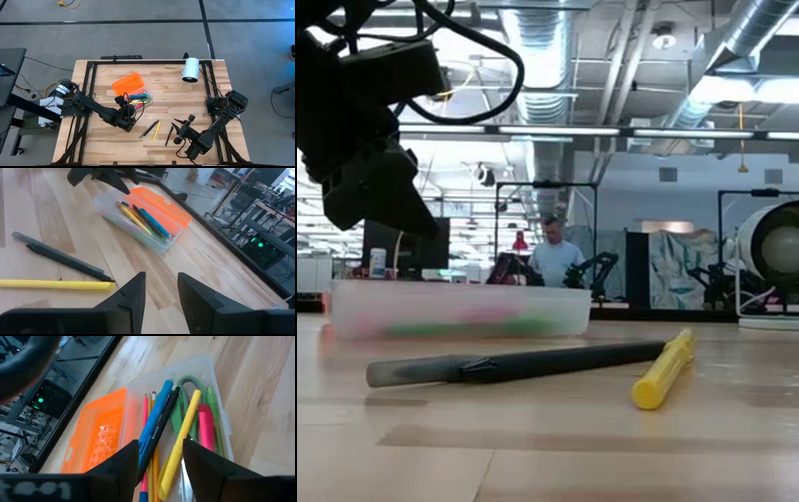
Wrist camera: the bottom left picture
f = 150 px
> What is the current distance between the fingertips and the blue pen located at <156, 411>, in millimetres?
Right now, the blue pen located at <156, 411> is 104 millimetres from the gripper tips.
